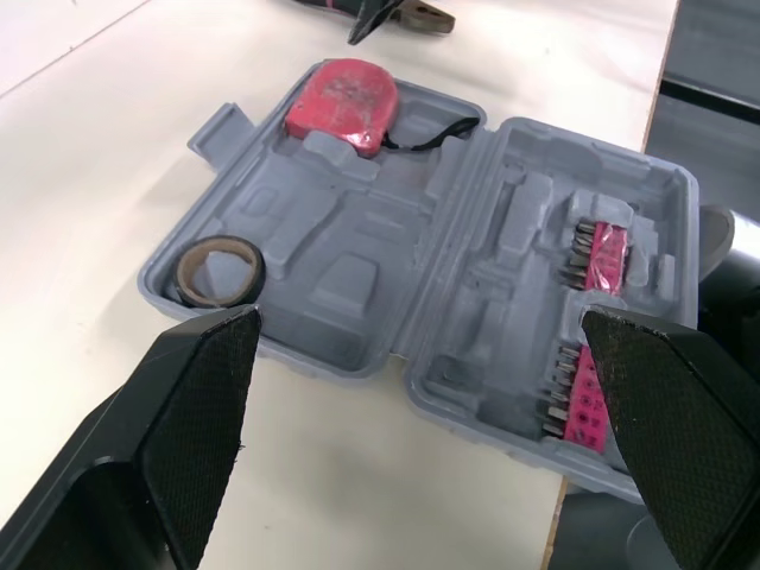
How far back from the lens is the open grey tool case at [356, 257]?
23.7 cm from the camera.
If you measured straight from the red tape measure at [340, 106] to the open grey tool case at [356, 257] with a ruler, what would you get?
approx 10.6 cm
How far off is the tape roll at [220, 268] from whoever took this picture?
Its depth is about 22.7 cm.
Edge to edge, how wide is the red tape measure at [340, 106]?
Roughly 6.1 cm.
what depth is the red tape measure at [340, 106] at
I'd say 28.3 cm.
